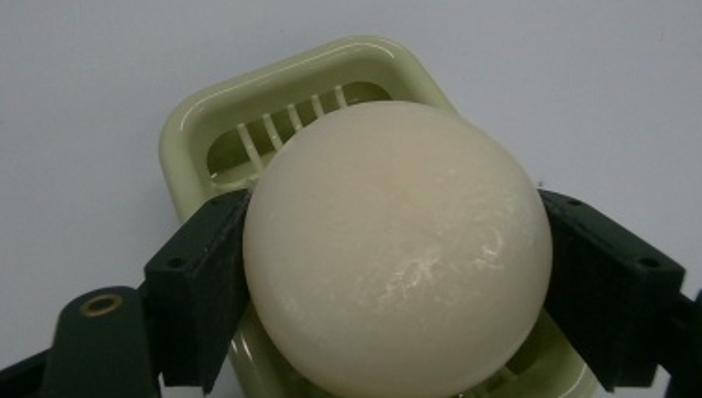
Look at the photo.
How much more remote from the camera is the pale green slatted soap dish near (260, 116) than the point at (264, 221)? A rough figure will do. -> 2 inches
Depth of the round cream soap bar near (396, 247) from the viewer? A rough figure will do. -> 3 inches
How long would a straight line from the round cream soap bar near (396, 247) to the pale green slatted soap dish near (260, 116) be? A rough figure will do. -> 3 inches
Report the depth value at the point at (170, 316). A rough figure will do. -> 3 inches
Straight-line distance, the point at (264, 221) to the point at (579, 127)? A rough figure will do. -> 5 inches
For this image, determine the depth of the point at (643, 354). A rough figure will do. -> 3 inches
